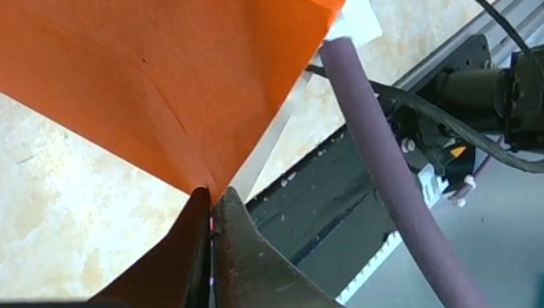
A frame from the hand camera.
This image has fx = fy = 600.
If I'm looking through this camera, how far away is pixel [524, 54]? No need to be exact. Spell it out.
fifty-two centimetres
Pixel [497, 39] vs pixel [529, 85], which is nearer the lens?
pixel [529, 85]
camera to pixel [21, 107] distance pls
No need to be exact. Spell it out.
thirty centimetres
Assess if pixel [506, 13] is at a larger distance from the camera than pixel [508, 121].
yep
Say the depth of pixel [83, 212]. No need to be exact. Spell it out.
thirty-three centimetres
How far is pixel [21, 107] away from pixel [508, 121]? No need to be exact. Spell it out.
forty-one centimetres
For the log: distance between pixel [524, 54] and pixel [506, 13]? No need to be exact. Spell it out.
twenty centimetres
Please estimate how far pixel [497, 39] lies from pixel [83, 212]. No need to be exact. Spell it out.
fifty-three centimetres
